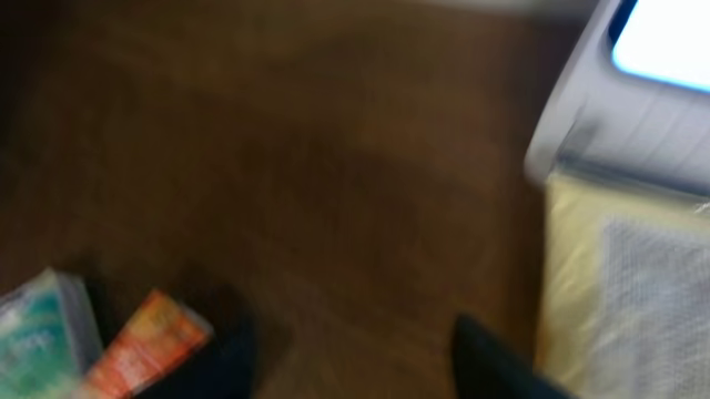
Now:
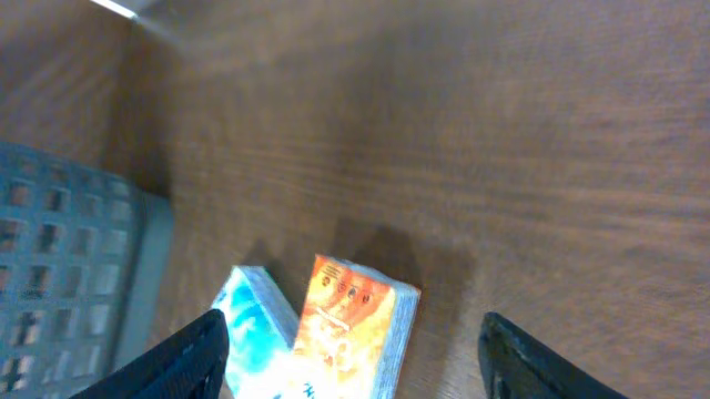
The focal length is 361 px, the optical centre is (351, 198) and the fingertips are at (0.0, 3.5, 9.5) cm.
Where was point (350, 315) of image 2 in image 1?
[167, 358]
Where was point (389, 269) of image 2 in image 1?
[220, 324]
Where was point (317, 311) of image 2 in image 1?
[133, 345]
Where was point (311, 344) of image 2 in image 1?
[110, 376]
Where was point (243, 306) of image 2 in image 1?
[42, 317]
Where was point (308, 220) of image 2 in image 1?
[156, 251]
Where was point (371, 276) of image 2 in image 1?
[202, 327]
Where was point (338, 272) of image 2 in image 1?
[171, 312]
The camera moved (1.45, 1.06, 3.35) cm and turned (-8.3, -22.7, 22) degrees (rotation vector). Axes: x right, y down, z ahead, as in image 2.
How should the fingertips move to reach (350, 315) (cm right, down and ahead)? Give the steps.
Match in image 1: (167, 358)
Lens distortion: small
Corrected for the turn = (167, 358) rotated by (8.3, 22.7, -22) degrees = (378, 314)
Disparity in x = 378 - 350 = 28 px
Pixels from centre = 378 - 351 = 27 px
Depth = (focal length * move right - pixels from centre * move ahead) / disparity = (361 * 1.45 - 27 * 3.35) / 28 = (523.45 - 90.45) / 28 = 433 / 28 = 15.5 cm
Right of the camera = (x - centre x) * depth / focal length = (350 - 351) * 15.5 / 361 = 0.0 cm
Down from the camera = (y - centre y) * depth / focal length = (315 - 198) * 15.5 / 361 = 5.0 cm
From the fingertips = (right, down, depth) - fingertips = (0.0, 5.0, 15.5) - (0.0, 3.5, 9.5) = (0.0, 1.5, 6.0) cm
Between the fingers? no
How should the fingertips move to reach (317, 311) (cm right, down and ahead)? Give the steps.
Match in image 1: (133, 345)
Lens distortion: small
Corrected for the turn = (133, 345) rotated by (8.3, 22.7, -22) degrees = (349, 310)
Disparity in x = 349 - 317 = 32 px
Pixels from centre = 349 - 351 = -2 px
Depth = (focal length * move right - pixels from centre * move ahead) / disparity = (361 * 1.45 - (-2) * 3.35) / 32 = (523.45 - (-6.7)) / 32 = 530.15 / 32 = 16.6 cm
Right of the camera = (x - centre x) * depth / focal length = (317 - 351) * 16.6 / 361 = -1.6 cm
Down from the camera = (y - centre y) * depth / focal length = (311 - 198) * 16.6 / 361 = 5.2 cm
From the fingertips = (right, down, depth) - fingertips = (-1.6, 5.2, 16.6) - (0.0, 3.5, 9.5) = (-1.6, 1.7, 7.1) cm
Between the fingers? no
